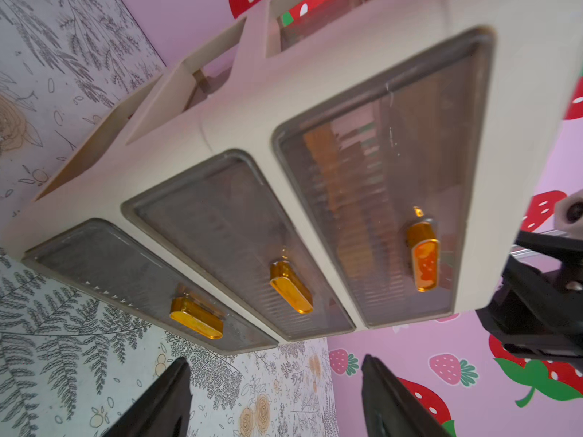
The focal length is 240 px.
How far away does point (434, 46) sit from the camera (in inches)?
2.49

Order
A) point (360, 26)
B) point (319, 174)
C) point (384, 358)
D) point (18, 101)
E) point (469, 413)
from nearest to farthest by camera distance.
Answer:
1. point (360, 26)
2. point (319, 174)
3. point (18, 101)
4. point (469, 413)
5. point (384, 358)

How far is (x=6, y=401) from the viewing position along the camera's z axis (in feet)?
0.355

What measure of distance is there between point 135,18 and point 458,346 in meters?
0.877

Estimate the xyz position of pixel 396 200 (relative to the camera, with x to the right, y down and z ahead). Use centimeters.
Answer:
(4.0, -0.6, 9.6)

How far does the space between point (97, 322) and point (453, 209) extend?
21.3 centimetres

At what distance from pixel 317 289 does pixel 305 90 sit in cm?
10.2

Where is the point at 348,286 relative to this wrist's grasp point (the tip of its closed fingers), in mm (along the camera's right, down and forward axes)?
(37, -17, 47)

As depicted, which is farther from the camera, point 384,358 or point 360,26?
point 384,358

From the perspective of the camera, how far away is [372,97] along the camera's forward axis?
2.78 inches

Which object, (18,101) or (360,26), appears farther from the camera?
(18,101)

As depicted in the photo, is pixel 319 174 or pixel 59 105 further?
pixel 59 105

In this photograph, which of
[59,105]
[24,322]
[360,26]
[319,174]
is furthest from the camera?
[59,105]

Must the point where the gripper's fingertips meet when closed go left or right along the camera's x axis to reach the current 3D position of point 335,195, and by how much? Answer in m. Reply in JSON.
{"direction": "right", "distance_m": 0.021}

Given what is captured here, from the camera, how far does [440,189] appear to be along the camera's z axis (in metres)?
0.093

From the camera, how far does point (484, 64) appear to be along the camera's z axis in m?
0.065

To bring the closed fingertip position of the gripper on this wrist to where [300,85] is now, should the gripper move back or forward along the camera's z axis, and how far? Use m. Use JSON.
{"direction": "back", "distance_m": 0.023}

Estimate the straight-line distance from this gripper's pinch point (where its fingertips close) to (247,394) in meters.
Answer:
0.232

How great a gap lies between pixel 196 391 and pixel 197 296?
13.5 centimetres

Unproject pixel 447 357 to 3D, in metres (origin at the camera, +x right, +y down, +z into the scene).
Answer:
(0.387, 0.324, 0.618)

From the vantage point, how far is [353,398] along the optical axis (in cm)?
62.7

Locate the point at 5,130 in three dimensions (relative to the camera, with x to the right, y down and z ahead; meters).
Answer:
(-0.175, -0.051, 0.142)

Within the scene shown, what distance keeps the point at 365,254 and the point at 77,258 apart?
0.426 feet

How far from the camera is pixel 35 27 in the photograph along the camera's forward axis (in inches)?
7.09

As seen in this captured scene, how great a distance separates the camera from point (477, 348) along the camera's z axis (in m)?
0.609

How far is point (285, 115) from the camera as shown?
0.074 meters

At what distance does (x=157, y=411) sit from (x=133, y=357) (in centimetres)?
13.0
